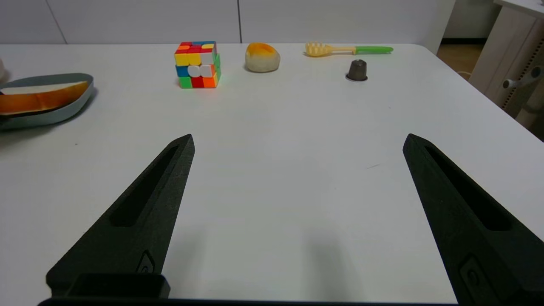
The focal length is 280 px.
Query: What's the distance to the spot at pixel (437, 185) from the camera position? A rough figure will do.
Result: 10 cm.
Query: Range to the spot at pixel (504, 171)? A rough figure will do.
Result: 30 cm.
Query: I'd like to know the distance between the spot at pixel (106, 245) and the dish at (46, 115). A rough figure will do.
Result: 40 cm.
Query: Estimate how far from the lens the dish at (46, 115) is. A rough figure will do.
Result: 37 cm.
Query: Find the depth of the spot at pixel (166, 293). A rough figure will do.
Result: 7 cm.
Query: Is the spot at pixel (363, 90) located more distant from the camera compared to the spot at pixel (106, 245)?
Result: Yep.
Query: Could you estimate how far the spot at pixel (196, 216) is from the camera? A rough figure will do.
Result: 26 cm.
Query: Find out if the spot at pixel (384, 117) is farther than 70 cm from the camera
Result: Nope.
